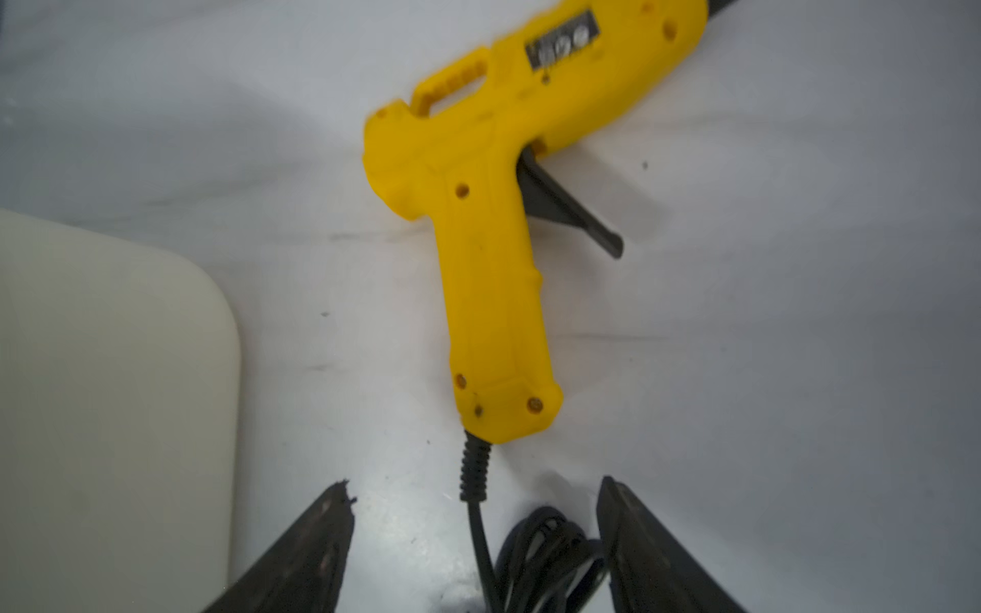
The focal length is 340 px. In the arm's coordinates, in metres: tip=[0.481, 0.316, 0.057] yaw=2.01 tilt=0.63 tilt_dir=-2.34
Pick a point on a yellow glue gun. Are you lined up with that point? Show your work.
Yellow glue gun: pixel (478, 212)
Spot straight below the gripper: (492, 480)
Offset right in the picture ≈ -0.001 m
Offset up in the picture ≈ 0.078 m
Picture right, in the arm's axes = (cos(yaw), sin(yaw)) = (cos(2.01), sin(2.01)) = (-0.425, 0.905)
Picture up, in the arm's axes = (-sin(yaw), cos(yaw)) = (-0.905, -0.425)
Move = offset right · picture right + offset up · picture up = -0.001 · (-0.425, 0.905) + 0.078 · (-0.905, -0.425) = (-0.070, -0.034) m
Goal = tip + move = (0.481, 0.316) + (-0.070, -0.034) = (0.411, 0.282) m
Distance to move = √((-0.070)² + (-0.034)²) = 0.078 m
Lined up (within 0.02 m)? 0.078 ≥ 0.02, so no
